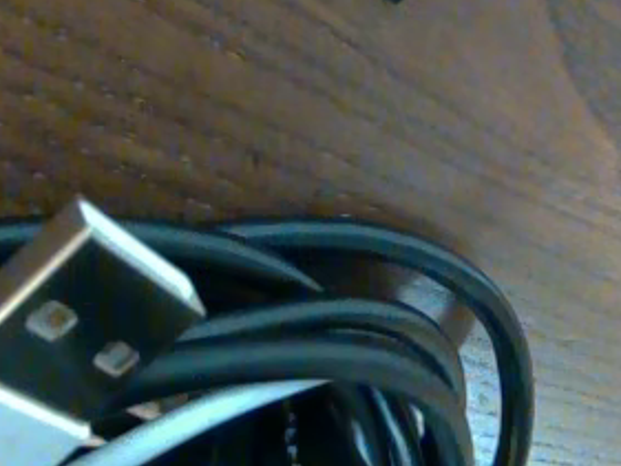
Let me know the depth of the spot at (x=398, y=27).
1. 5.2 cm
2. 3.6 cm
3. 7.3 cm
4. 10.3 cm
3
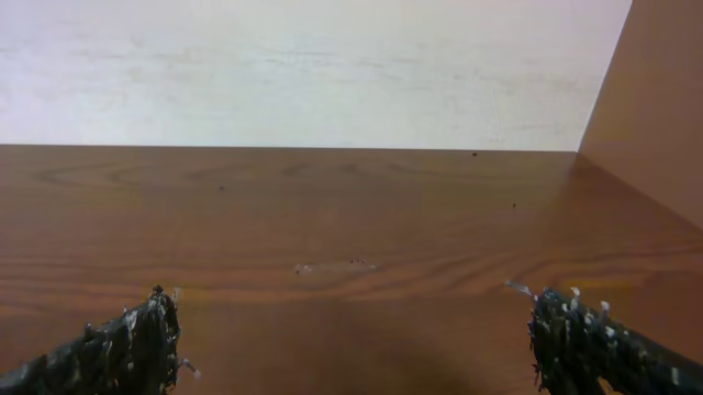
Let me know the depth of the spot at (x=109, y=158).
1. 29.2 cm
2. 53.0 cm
2
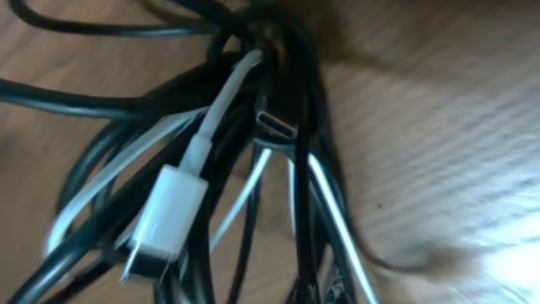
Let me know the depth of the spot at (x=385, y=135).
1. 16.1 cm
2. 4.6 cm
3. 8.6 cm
1
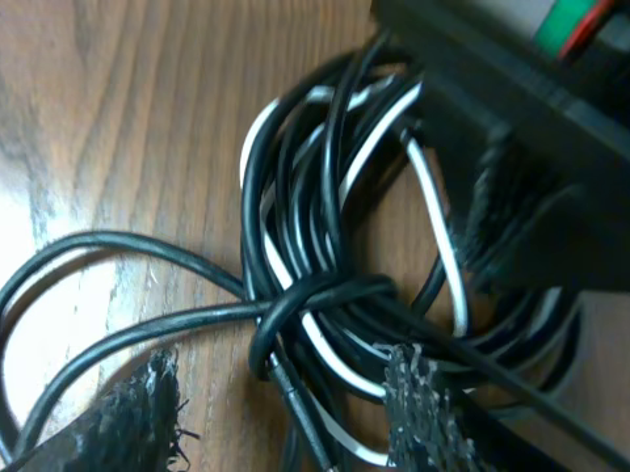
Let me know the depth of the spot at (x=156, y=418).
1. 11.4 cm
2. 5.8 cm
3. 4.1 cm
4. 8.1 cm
4
